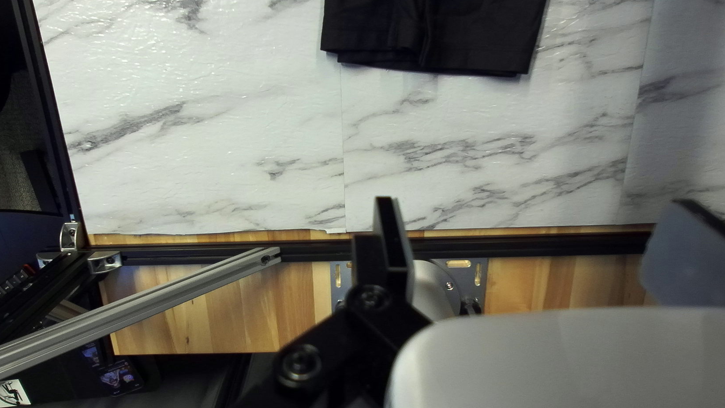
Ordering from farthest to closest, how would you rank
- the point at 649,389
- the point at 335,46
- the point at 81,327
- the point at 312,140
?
1. the point at 312,140
2. the point at 335,46
3. the point at 81,327
4. the point at 649,389

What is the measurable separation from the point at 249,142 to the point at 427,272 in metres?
0.246

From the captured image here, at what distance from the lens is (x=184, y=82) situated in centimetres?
47.7

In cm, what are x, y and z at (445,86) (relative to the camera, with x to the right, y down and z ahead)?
(8.5, -12.2, 49.0)

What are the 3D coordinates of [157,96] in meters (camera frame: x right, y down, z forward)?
(-0.218, -0.114, 0.480)

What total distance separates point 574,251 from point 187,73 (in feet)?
1.547

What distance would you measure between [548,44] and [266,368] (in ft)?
3.081

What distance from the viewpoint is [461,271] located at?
0.564m

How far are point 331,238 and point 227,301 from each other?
0.159 meters

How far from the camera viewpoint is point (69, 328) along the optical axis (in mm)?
392

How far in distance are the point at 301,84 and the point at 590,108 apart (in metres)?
0.302

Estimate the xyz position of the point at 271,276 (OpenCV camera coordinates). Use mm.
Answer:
(-111, 89, 562)

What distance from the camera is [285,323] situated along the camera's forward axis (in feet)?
1.921

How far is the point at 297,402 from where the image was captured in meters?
0.090

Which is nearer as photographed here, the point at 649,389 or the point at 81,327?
the point at 649,389

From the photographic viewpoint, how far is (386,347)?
3.78 inches

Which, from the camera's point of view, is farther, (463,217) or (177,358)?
(177,358)

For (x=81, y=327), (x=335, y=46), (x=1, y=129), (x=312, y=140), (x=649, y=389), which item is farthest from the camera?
(x=1, y=129)

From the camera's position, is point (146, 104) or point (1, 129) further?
point (1, 129)

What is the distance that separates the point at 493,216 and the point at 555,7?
0.222m

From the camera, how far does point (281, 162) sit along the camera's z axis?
20.06 inches

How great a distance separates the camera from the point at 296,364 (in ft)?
0.305

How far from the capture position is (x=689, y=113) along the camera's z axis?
51.0 cm
